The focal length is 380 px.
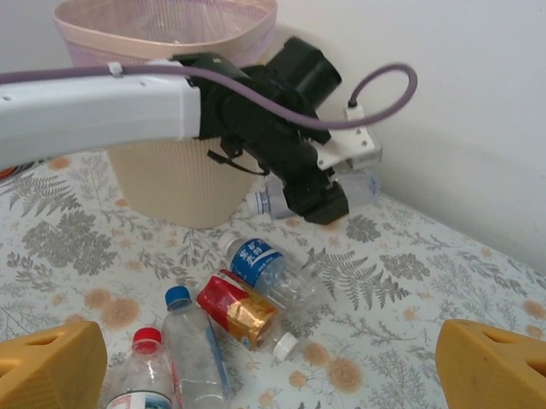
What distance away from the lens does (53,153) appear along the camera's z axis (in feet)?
0.917

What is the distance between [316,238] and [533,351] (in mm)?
533

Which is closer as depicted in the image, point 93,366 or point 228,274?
point 93,366

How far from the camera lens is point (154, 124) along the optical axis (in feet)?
1.009

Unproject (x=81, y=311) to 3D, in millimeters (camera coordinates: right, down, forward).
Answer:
(-249, 139, 484)

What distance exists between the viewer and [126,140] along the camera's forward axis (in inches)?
11.93

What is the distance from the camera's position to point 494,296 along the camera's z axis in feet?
1.788

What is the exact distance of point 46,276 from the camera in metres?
0.520

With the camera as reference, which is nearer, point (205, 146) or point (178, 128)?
point (178, 128)

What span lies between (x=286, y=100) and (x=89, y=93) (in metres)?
0.172

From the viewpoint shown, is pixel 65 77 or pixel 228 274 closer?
pixel 65 77

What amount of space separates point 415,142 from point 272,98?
39.8cm

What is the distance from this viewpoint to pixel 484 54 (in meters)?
0.529

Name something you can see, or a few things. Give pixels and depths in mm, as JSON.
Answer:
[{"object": "bin wall", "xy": [163, 189], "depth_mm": 541}]

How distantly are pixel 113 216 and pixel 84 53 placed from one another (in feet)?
0.920

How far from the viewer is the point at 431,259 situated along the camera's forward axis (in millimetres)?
589

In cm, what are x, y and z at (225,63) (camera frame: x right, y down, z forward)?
(-4.3, -12.8, 34.0)

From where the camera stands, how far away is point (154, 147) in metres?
0.486
